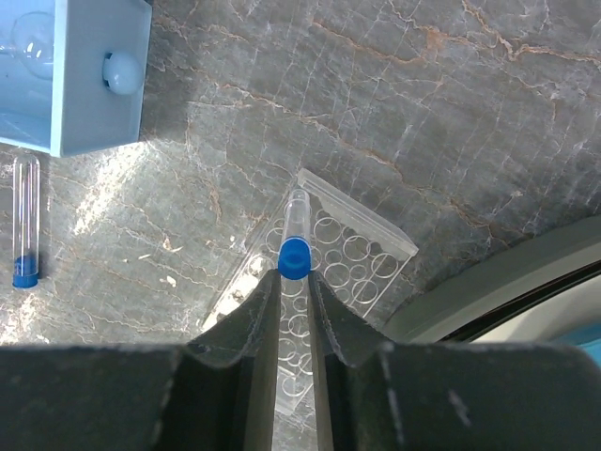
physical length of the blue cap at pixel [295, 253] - 18 millimetres
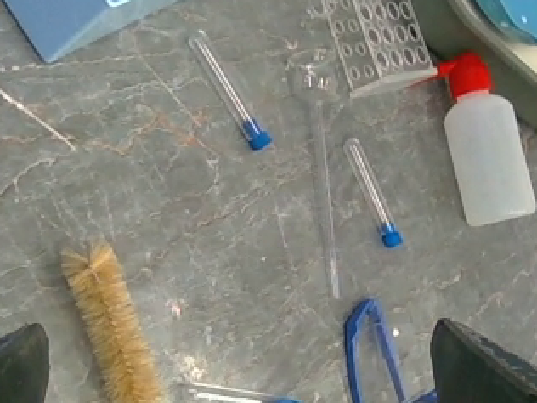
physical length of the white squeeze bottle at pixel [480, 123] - 147 millimetres
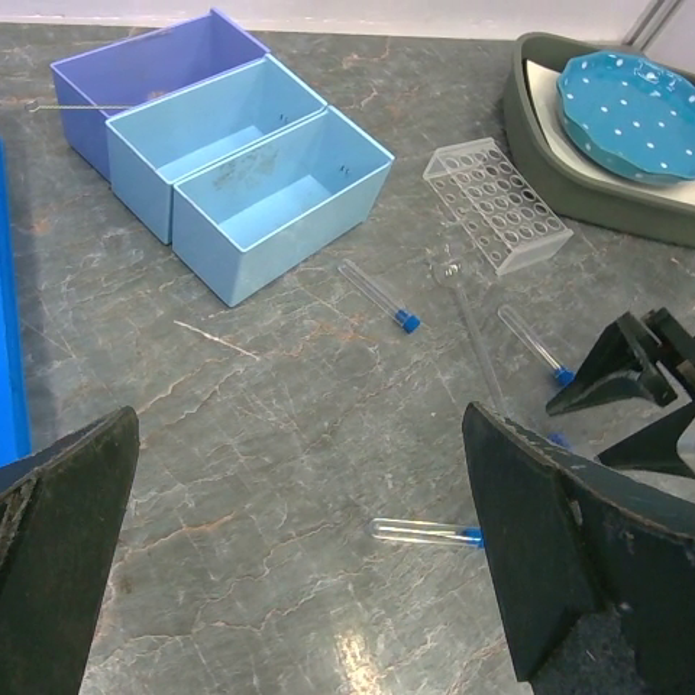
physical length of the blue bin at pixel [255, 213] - 181 millimetres
